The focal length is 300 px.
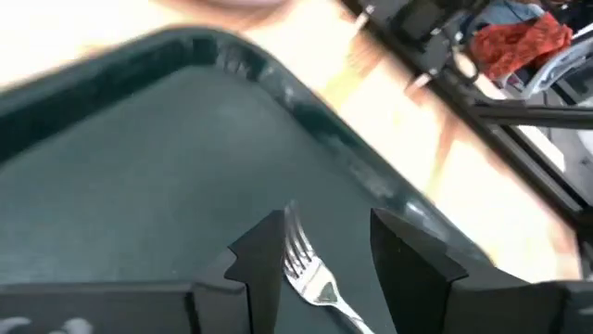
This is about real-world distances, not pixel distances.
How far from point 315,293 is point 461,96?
326mm

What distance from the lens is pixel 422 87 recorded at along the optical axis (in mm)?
383

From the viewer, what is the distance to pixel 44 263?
129mm

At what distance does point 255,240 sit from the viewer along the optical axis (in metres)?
0.078

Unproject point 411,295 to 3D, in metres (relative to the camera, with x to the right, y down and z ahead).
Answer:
(0.028, 0.031, 0.074)

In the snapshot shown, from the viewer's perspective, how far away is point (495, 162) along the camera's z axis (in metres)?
0.390

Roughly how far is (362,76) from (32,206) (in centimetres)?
29.4

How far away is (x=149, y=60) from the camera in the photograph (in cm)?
18.7

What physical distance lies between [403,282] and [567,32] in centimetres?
195.8

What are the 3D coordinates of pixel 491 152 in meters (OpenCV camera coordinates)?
(0.257, -0.024, 0.398)

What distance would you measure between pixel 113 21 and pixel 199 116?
0.089 metres

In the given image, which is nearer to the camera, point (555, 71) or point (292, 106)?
point (292, 106)

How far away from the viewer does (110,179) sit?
15.6cm

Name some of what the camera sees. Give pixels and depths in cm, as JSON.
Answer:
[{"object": "tines", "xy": [298, 252], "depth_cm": 19.1}]

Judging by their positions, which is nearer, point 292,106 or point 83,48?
point 83,48

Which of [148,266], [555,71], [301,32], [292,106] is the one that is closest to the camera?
[148,266]

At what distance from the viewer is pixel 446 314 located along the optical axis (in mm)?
60

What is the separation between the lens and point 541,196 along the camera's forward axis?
411 millimetres
